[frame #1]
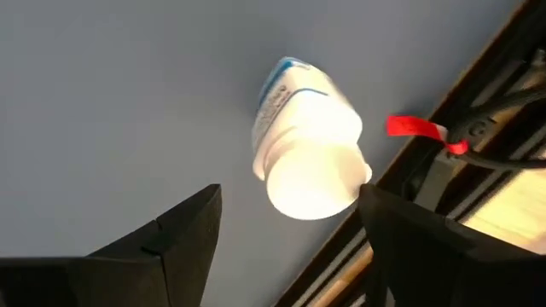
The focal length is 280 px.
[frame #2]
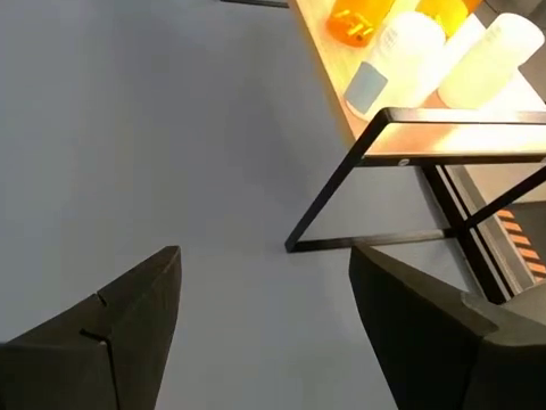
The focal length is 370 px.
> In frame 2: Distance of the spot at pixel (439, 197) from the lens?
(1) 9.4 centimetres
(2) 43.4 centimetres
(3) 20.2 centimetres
2
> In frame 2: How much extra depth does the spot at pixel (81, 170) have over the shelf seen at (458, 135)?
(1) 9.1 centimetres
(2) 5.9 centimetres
2
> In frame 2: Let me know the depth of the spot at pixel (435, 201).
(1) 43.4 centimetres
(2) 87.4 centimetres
1
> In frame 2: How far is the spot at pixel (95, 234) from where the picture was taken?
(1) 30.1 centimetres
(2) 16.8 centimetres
1
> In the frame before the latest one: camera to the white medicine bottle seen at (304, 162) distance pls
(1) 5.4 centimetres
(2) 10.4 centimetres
2
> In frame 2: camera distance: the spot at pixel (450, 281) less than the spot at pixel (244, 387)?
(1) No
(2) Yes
1
